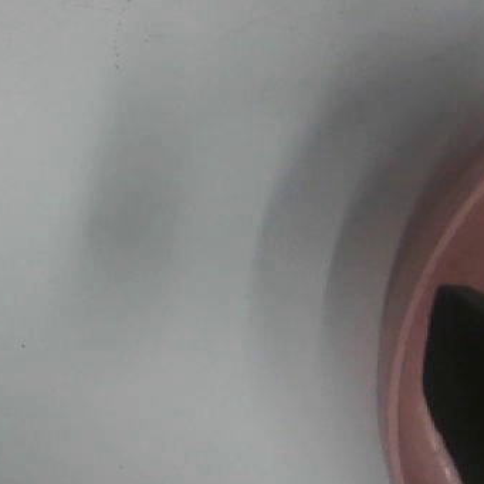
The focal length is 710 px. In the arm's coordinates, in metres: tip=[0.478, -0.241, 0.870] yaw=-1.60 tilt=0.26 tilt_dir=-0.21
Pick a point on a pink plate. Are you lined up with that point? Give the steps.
Pink plate: pixel (481, 249)
Spot straight below the gripper: (115, 224)
Gap right in the image: about 0.123 m
Gap up in the image: about -0.007 m
Image right, in the arm's axes = (cos(yaw), sin(yaw)) = (cos(-1.60), sin(-1.60)) = (-0.029, -1.000)
Image up, in the arm's axes = (-sin(yaw), cos(yaw)) = (1.000, -0.029)
Move = gap right * image right + gap up * image up = 0.123 * (-0.029, -1.000) + (-0.007) * (1.000, -0.029) = (-0.011, -0.123) m
New position = tip + move = (0.478, -0.241) + (-0.011, -0.123) = (0.467, -0.364) m
Length of the move = sqrt((-0.011)^2 + (-0.123)^2) = 0.123 m
Lined up (within 0.02 m)? 0.123 >= 0.02, so no
